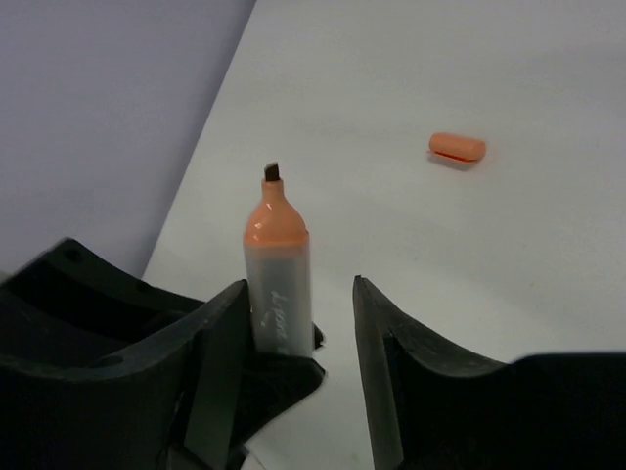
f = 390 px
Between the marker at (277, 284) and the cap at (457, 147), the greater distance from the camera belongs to the cap.
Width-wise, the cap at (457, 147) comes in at 1.9 cm.
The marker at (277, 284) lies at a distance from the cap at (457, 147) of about 22.2 cm.
